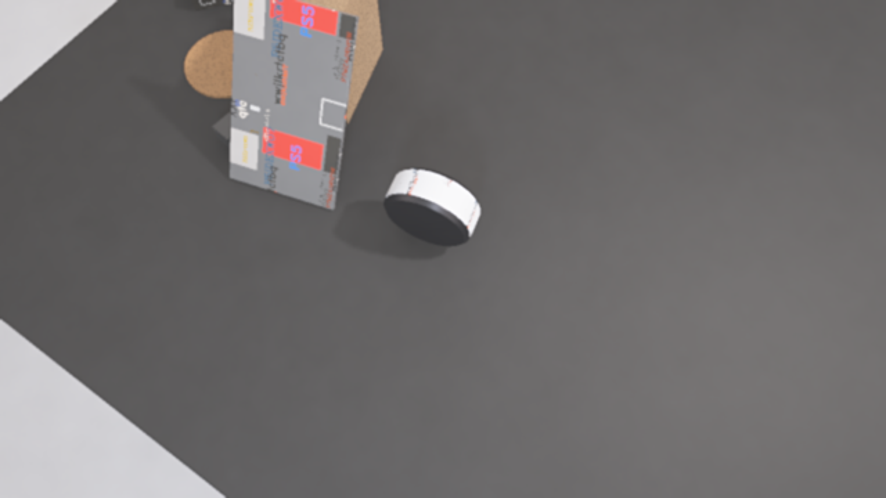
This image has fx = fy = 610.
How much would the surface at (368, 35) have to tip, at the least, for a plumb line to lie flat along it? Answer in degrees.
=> 0
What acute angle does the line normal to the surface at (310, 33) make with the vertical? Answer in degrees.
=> 53
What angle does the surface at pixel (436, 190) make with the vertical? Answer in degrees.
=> 83
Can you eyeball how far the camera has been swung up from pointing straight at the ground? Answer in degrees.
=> 23
